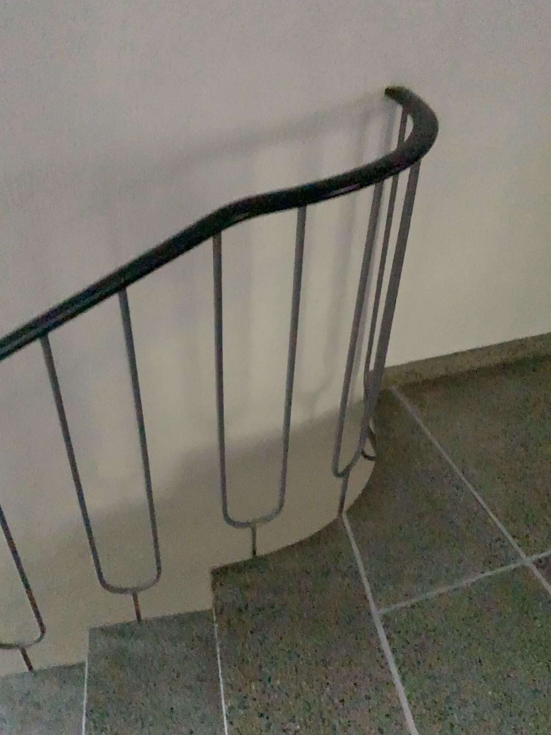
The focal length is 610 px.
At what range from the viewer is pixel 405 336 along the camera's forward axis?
1914 millimetres

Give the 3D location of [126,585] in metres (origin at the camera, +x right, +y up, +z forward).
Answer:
(-0.49, -0.75, 2.02)

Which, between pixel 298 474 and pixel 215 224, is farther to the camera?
pixel 298 474

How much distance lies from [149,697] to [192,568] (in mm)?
851

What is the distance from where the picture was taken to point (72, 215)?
134 centimetres

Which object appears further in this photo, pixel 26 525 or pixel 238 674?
pixel 26 525

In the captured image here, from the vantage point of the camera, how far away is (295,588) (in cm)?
143

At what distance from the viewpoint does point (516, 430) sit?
72.8 inches

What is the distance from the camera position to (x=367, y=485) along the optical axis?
1691 millimetres

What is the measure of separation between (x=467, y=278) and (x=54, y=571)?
1.63 meters

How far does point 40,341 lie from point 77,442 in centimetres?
64

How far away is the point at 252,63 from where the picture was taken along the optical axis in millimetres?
1279

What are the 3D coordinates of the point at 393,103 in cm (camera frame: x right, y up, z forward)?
(27, 58, 138)

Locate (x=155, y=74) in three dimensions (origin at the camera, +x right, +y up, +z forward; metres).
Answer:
(-0.24, 0.57, 1.23)

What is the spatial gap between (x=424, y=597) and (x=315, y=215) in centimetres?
97

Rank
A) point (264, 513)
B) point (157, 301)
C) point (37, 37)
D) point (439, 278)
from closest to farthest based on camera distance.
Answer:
point (37, 37), point (157, 301), point (439, 278), point (264, 513)

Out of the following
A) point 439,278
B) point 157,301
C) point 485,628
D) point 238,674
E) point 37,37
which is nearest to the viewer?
point 37,37

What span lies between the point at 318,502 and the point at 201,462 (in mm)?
502

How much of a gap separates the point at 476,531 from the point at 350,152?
100 centimetres

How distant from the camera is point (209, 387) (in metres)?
1.81

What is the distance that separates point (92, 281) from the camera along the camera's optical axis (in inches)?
56.0

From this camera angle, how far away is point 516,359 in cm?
210
